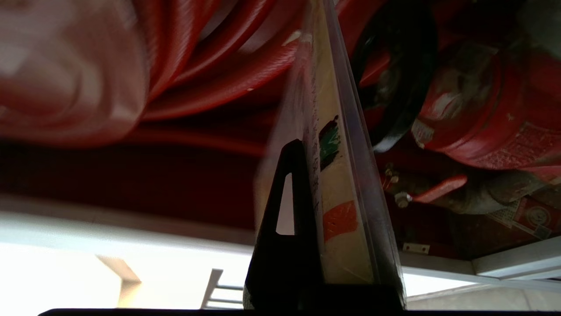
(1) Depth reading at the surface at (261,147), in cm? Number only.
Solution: 34.4
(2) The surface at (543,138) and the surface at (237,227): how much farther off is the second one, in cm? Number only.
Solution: 13.2
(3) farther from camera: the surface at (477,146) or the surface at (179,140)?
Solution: surface at (179,140)
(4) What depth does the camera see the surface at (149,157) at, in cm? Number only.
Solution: 33.4
